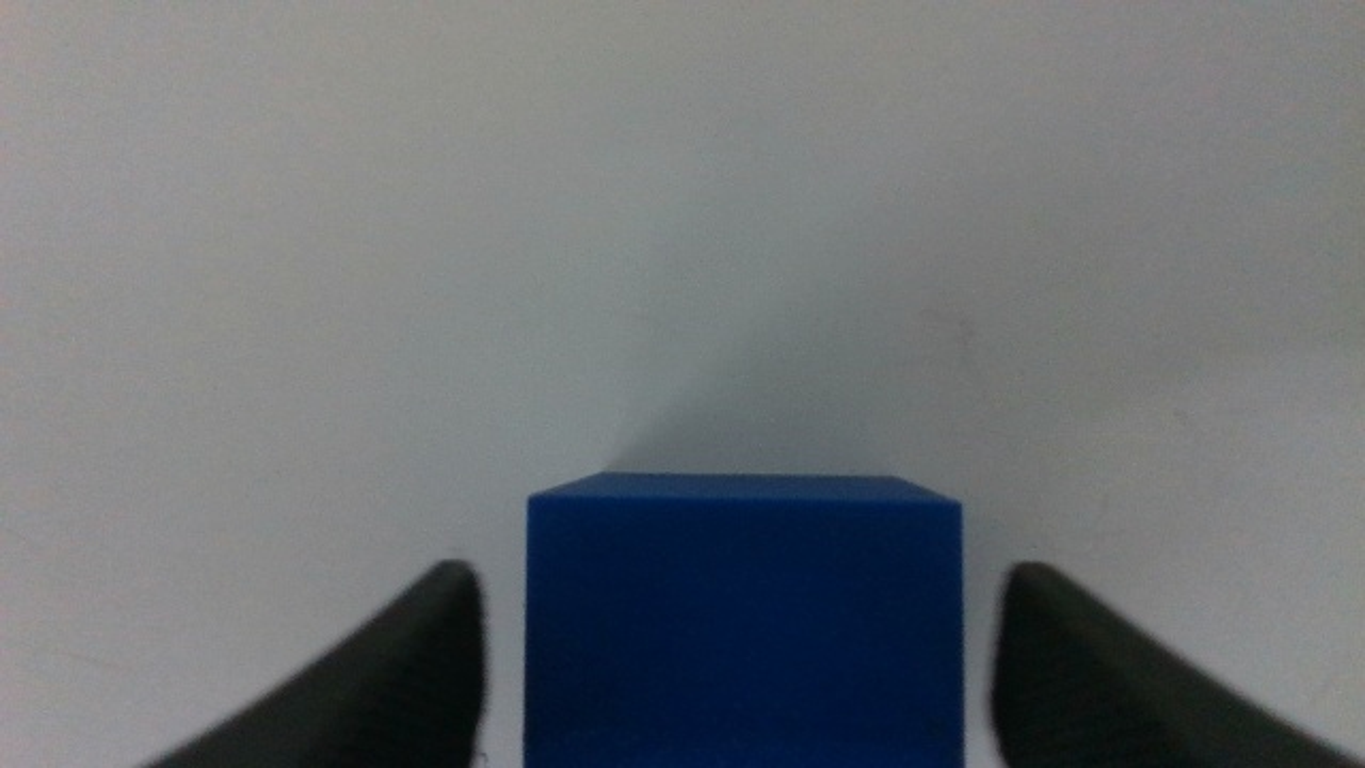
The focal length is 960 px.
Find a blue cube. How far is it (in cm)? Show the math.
Position in the image: (747, 596)
Edges: (527, 620), (960, 620)
Apparent size = 960 - 527 = 433 px
Actual size ≈ 4.9 cm
Distance = focal length * actual size / apparent size = 960 * 4.9 / 433 = 10.9 cm
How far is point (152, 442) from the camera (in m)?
0.167
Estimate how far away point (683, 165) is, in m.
0.164
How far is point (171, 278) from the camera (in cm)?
16.8
